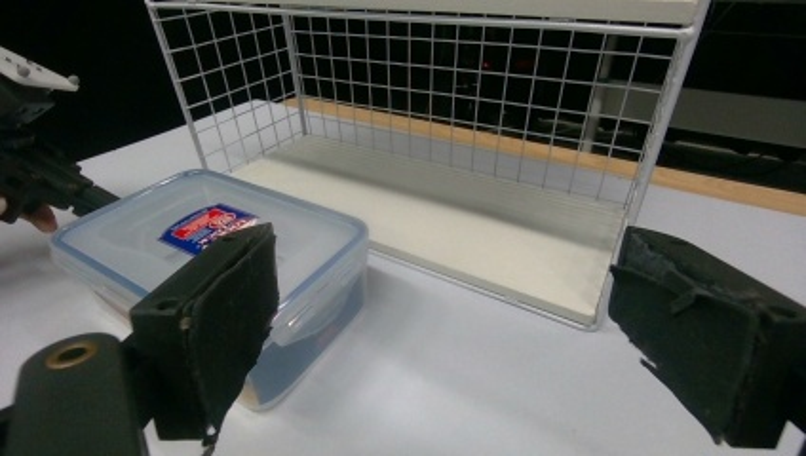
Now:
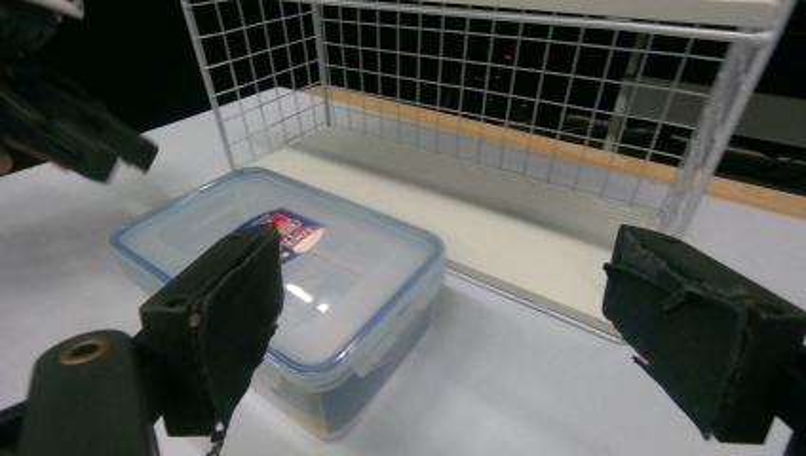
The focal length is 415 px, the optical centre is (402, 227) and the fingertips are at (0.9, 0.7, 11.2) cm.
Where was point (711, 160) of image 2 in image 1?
[654, 150]
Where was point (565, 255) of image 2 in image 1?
[534, 250]
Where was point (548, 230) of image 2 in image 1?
[518, 227]
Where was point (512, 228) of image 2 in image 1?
[482, 226]
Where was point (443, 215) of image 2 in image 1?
[414, 216]
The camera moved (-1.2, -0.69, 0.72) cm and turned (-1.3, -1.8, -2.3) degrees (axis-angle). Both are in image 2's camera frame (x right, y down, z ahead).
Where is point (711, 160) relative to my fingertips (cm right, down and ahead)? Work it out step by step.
Match in image 1: (654, 150)
Lens distortion: small
Corrected for the turn = (654, 150) rotated by (1.3, 1.8, 2.3) degrees = (677, 149)
Disparity in x = 677 - 711 = -34 px
Pixels from centre = 677 - 402 = 275 px
Depth = (focal length * move right - pixels from centre * move ahead) / disparity = (415 * (-1.2) - 275 * 0.72) / (-34) = (-498 - 198) / (-34) = -696 / (-34) = 20.5 cm
Right of the camera ≈ 15.5 cm
Down from the camera ≈ -3.4 cm
From the fingertips = (right, down, depth) - fingertips = (15.5, -3.4, 20.5) - (0.9, 0.7, 11.2) = (14.6, -4.1, 9.3) cm
Between the fingers? no
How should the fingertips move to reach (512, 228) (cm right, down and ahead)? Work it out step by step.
Match in image 1: (482, 226)
Lens distortion: small
Corrected for the turn = (482, 226) rotated by (1.3, 1.8, 2.3) degrees = (496, 220)
Disparity in x = 496 - 512 = -16 px
Pixels from centre = 496 - 402 = 94 px
Depth = (focal length * move right - pixels from centre * move ahead) / disparity = (415 * (-1.2) - 94 * 0.72) / (-16) = (-498 - 67.68) / (-16) = -565.68 / (-16) = 35.4 cm
Right of the camera = (x - centre x) * depth / focal length = (512 - 402) * 35.4 / 415 = 9.4 cm
Down from the camera = (y - centre y) * depth / focal length = (228 - 227) * 35.4 / 415 = 0.1 cm
From the fingertips = (right, down, depth) - fingertips = (9.4, 0.1, 35.4) - (0.9, 0.7, 11.2) = (8.5, -0.6, 24.2) cm
Between the fingers? no
